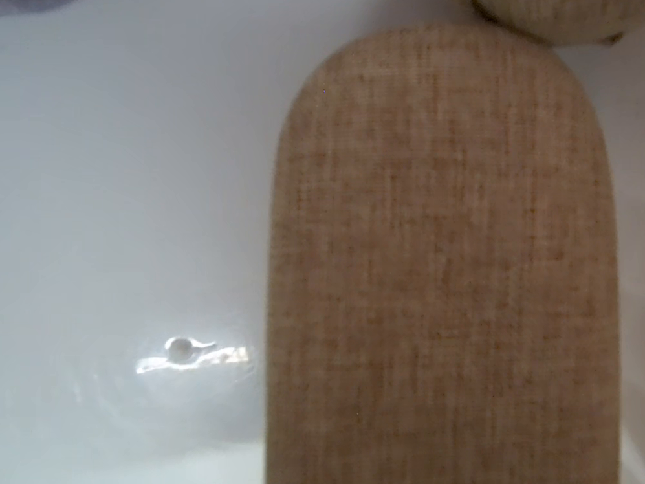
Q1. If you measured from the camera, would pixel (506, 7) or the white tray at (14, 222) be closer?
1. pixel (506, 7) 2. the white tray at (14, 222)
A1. 1

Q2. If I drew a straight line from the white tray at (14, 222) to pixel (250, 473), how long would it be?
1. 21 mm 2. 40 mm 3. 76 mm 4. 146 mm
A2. 3

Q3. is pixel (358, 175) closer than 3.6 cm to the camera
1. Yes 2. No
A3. 2

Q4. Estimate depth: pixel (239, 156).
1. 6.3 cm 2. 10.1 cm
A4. 2

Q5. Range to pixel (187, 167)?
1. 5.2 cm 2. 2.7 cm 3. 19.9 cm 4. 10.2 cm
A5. 4

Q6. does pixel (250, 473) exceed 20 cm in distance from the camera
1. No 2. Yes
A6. 1

